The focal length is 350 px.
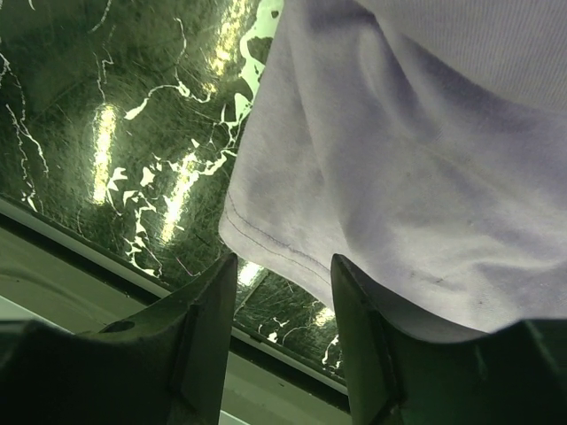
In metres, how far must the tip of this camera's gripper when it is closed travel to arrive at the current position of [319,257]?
0.042

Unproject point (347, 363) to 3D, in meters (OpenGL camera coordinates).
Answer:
(0.020, -0.048, -0.113)

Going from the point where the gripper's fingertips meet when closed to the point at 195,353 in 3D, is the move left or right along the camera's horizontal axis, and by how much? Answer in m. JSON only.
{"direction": "left", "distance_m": 0.020}

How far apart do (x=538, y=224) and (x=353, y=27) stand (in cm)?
10.9

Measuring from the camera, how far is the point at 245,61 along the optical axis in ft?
0.442

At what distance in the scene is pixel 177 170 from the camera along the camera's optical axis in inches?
7.09

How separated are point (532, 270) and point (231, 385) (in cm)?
26.7

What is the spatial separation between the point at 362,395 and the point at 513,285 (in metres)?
0.116

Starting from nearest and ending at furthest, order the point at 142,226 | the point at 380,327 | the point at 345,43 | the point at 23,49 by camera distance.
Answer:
the point at 380,327, the point at 345,43, the point at 23,49, the point at 142,226

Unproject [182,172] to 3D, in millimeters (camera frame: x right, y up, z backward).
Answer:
(-55, 23, -180)

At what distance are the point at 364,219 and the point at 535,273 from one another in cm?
8.2

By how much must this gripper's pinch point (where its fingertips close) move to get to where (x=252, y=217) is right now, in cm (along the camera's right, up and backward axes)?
(-1.5, 1.9, -1.7)

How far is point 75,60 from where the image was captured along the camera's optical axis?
156mm

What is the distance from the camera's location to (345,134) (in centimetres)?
13.5

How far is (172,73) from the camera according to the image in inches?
5.79

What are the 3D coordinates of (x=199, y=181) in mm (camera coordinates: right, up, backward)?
(-45, 18, -181)

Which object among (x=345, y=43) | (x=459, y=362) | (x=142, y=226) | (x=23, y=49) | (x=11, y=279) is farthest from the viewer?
(x=11, y=279)

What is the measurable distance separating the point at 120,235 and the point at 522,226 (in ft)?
0.748

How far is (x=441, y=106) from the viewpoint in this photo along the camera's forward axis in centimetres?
11.0

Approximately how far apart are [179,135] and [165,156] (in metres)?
0.017

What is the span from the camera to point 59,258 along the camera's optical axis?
271mm

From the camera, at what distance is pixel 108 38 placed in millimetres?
145

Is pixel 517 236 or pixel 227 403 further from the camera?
pixel 227 403

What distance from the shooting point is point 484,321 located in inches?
7.04

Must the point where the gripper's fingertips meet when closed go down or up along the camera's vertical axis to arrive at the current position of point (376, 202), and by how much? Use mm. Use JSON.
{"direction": "up", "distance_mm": 26}

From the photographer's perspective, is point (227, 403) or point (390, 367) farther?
point (227, 403)

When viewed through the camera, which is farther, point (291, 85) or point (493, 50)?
point (291, 85)
